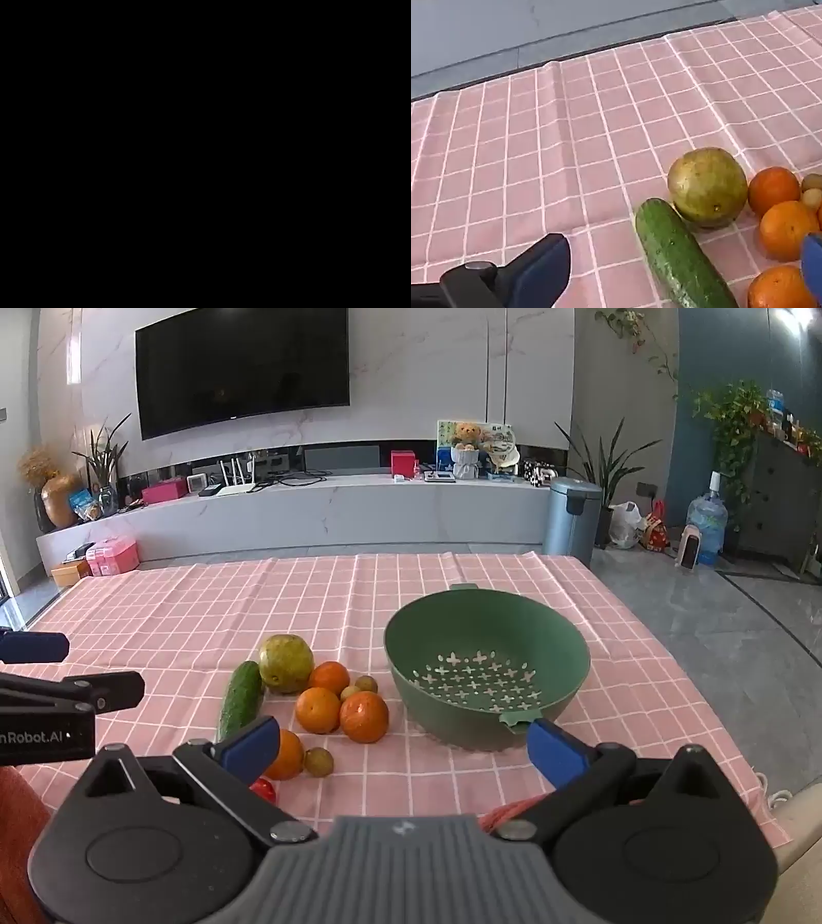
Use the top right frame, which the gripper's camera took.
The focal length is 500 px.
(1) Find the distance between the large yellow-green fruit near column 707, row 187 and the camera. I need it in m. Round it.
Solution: approx. 0.37 meters
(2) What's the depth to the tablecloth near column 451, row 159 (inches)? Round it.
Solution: approx. 21 inches
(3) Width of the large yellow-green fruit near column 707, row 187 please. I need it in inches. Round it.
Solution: approx. 2 inches
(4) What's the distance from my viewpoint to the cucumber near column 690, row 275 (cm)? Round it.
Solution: approx. 32 centimeters
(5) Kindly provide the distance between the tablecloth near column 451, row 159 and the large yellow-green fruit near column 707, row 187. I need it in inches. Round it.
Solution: approx. 13 inches
